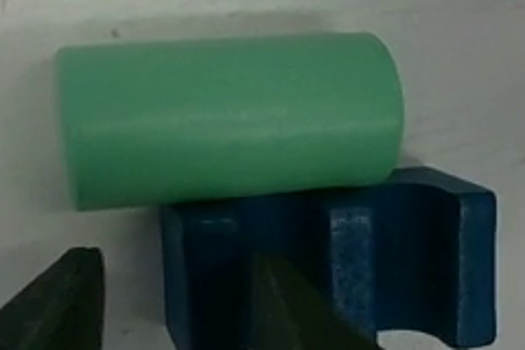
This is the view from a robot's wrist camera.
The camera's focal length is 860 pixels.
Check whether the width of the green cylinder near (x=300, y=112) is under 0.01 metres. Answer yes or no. No.
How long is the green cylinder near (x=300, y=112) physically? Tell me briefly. Around 0.059 metres long.
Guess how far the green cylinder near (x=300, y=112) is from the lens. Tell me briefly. Approximately 0.147 metres.
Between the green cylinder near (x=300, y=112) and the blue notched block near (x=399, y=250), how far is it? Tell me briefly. 0.032 metres
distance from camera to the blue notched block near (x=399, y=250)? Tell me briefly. 0.156 metres, roughly.
